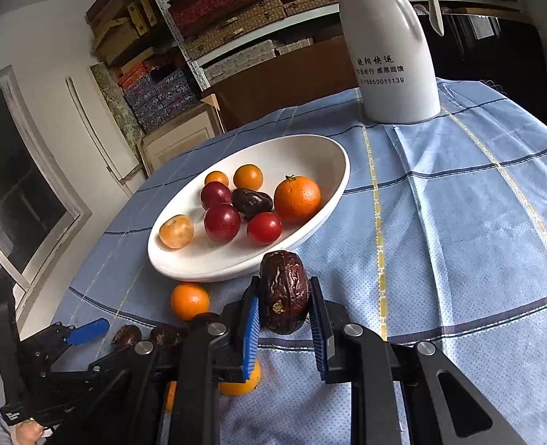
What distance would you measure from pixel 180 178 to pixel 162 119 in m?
1.140

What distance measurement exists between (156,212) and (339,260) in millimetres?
385

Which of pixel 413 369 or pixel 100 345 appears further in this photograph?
pixel 100 345

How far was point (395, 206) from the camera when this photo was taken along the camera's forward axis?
0.205 m

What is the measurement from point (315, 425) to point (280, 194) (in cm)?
18.6

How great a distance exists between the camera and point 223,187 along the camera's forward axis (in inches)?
11.71

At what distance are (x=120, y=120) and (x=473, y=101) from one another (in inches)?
69.65

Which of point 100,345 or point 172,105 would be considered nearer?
point 100,345

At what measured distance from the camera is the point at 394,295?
14.7 centimetres

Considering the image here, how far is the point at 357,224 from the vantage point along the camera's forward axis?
212 millimetres

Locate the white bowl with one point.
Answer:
(335, 175)

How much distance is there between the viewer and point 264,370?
145 millimetres

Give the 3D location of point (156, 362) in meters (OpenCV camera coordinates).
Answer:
(-0.039, 0.045, 0.062)

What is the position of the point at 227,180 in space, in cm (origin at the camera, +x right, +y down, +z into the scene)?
(-6.7, -6.0, 34.1)

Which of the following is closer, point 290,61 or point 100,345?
point 100,345

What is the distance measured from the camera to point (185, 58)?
3.379 ft

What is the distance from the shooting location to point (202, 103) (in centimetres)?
114.0

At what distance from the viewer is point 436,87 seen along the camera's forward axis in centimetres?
28.3

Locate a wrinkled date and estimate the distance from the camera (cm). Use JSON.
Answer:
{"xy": [284, 291], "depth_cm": 10.3}
